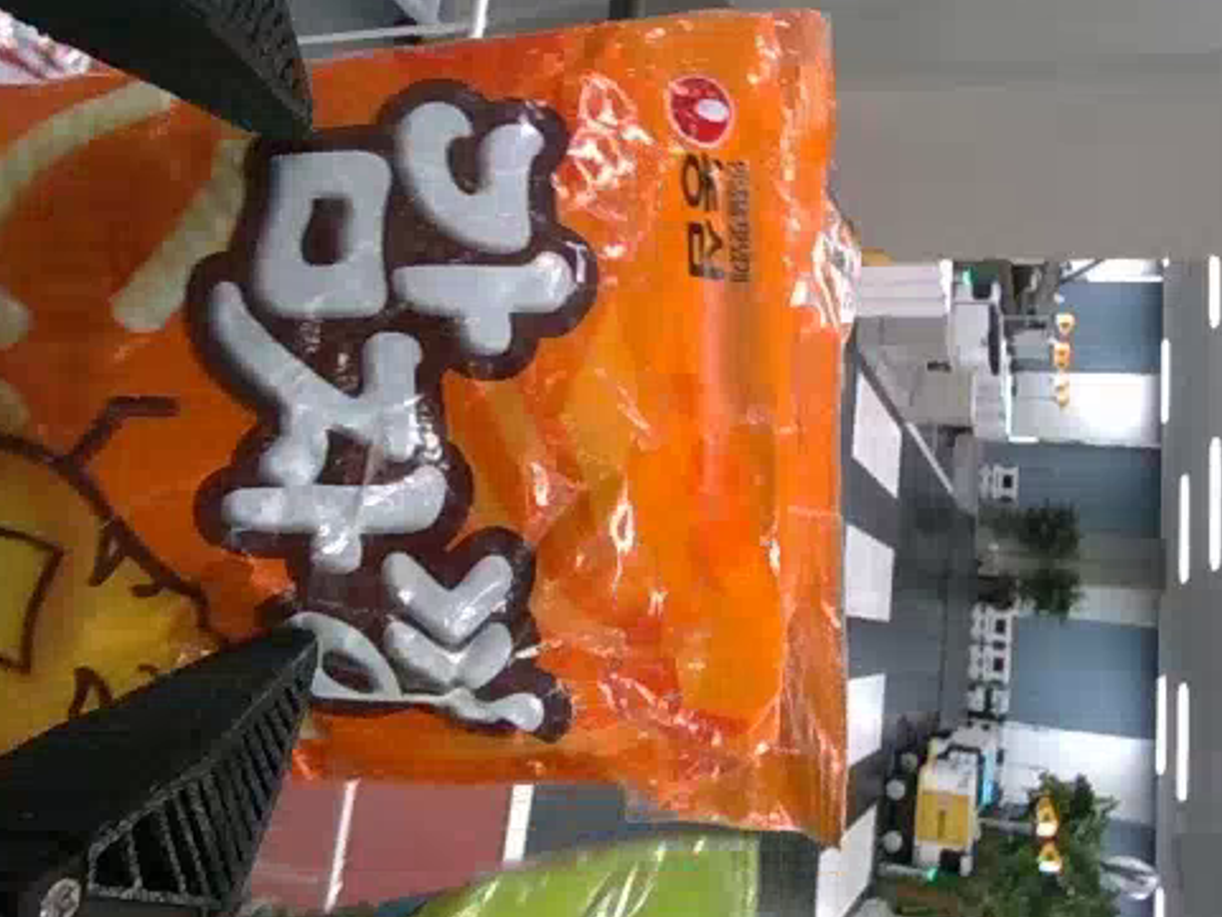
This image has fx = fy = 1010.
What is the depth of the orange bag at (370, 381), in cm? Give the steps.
Physical span: about 13.9 cm
Endpoints: (370, 54), (370, 778)
Apparent span = 778 - 54 = 724 px
Distance = focal length * physical span / apparent span = 1010 * 13.9 / 724 = 19.4 cm
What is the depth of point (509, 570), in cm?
18.2
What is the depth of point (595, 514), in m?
0.18
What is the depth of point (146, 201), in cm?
17.4
